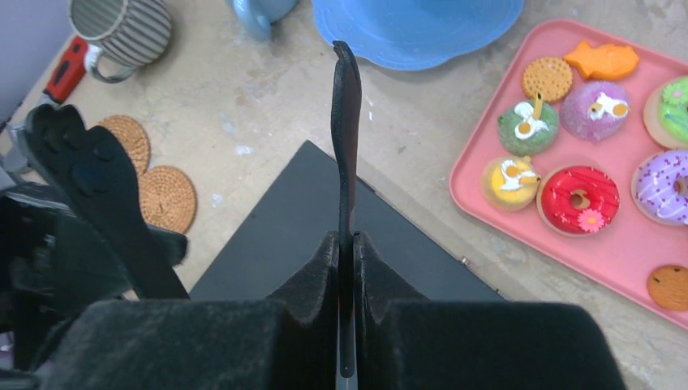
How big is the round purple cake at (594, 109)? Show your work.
Physical size ≈ 5.3 cm
Edge pixels: (594, 82), (594, 140)
Apparent size = 140 − 82 = 58 px
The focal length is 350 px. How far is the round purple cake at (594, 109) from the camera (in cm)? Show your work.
Distance from the camera = focal length × physical size / apparent size = 350 × 5.3 / 58 = 32.0 cm
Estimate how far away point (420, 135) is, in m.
0.387
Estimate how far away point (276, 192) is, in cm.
37.2
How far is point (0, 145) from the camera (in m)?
0.519
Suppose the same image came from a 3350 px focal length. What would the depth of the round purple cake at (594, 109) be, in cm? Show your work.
Distance from the camera = focal length × physical size / apparent size = 3350 × 5.3 / 58 = 306.1 cm
